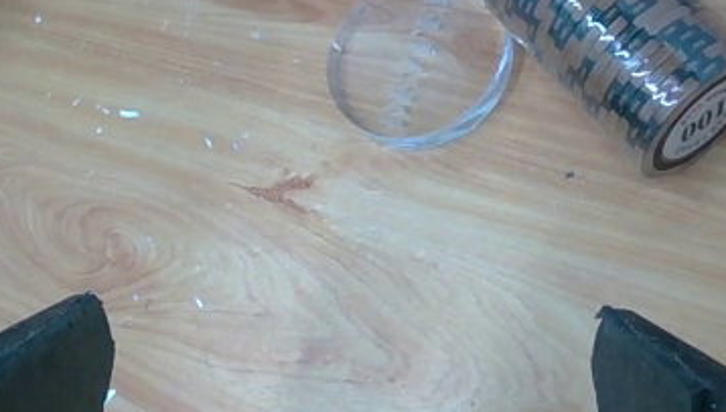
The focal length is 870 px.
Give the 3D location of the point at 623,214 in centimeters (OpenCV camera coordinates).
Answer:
(7.0, 0.2, 23.1)

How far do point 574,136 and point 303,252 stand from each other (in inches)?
3.45

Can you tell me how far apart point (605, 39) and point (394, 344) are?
0.329ft

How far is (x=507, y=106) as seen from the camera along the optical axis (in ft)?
0.83

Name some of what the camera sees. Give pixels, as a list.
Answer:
- clear disc (420, 57)

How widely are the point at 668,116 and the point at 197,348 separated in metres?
0.16

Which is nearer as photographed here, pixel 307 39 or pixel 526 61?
pixel 526 61

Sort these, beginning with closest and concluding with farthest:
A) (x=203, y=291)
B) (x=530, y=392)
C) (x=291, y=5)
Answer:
(x=530, y=392), (x=203, y=291), (x=291, y=5)

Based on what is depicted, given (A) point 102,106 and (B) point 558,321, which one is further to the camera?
(A) point 102,106

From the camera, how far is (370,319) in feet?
0.82

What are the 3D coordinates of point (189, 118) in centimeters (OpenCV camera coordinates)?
(-5.9, -3.0, 30.0)

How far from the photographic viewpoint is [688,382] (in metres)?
0.10

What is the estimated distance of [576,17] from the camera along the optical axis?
0.21 meters

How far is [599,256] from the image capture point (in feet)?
0.75

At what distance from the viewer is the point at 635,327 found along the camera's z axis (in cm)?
12.4

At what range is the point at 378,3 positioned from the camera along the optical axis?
280mm

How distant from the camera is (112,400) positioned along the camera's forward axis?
0.28 meters

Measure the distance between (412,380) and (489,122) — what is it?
77 millimetres
